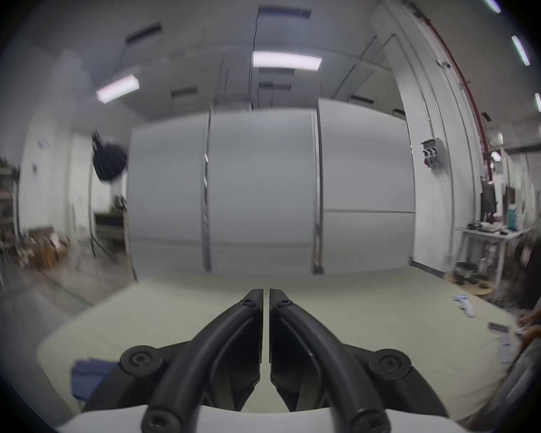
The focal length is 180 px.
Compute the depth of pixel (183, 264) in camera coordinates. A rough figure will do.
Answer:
I'd estimate 1.5 m.
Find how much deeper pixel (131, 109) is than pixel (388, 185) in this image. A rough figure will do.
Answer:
About 4.0 m further away.
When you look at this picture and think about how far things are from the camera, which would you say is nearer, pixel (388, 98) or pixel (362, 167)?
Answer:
Looks like pixel (362, 167).
